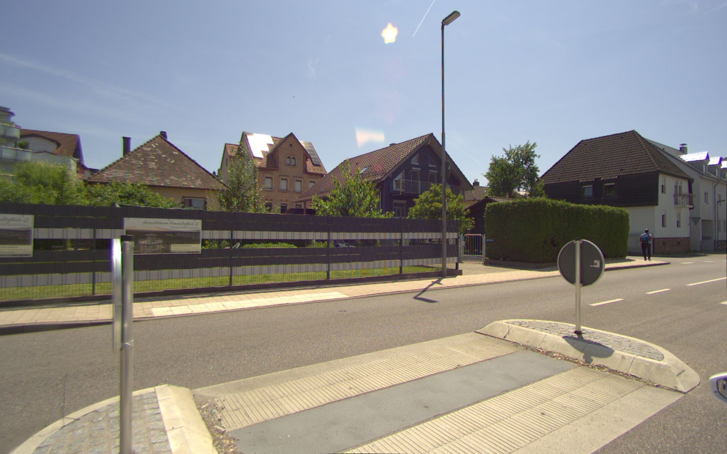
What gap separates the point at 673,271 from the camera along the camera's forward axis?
46.3ft

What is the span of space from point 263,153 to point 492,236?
121 feet

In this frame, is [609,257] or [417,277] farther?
[609,257]

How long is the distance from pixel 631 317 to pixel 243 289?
7.62 meters

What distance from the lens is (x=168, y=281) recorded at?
8348mm

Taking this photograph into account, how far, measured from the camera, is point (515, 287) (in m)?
9.85

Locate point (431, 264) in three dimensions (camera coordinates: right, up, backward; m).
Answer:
(2.34, -1.18, -13.30)

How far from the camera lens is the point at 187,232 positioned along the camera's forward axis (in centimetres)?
792

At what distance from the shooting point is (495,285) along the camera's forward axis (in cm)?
1024

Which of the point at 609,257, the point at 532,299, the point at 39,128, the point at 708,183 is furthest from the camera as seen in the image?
the point at 39,128

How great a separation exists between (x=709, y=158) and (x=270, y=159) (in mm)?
51672

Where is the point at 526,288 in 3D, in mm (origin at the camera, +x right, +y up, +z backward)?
(4178, -1478, -9713)

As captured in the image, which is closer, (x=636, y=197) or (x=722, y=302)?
(x=722, y=302)

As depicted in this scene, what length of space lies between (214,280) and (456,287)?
5.96 metres

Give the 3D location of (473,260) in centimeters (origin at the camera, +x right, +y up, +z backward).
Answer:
(497, -138, -1724)

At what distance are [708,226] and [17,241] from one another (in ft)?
185

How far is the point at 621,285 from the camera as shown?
10.4 meters

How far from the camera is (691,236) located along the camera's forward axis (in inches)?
1536

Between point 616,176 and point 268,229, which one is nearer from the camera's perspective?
point 268,229

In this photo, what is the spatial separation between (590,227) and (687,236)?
3108 cm

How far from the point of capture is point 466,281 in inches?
413

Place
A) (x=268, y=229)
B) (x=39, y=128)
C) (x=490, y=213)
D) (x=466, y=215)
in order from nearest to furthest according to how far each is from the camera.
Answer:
1. (x=268, y=229)
2. (x=490, y=213)
3. (x=466, y=215)
4. (x=39, y=128)

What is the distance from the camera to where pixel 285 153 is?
48.0 meters
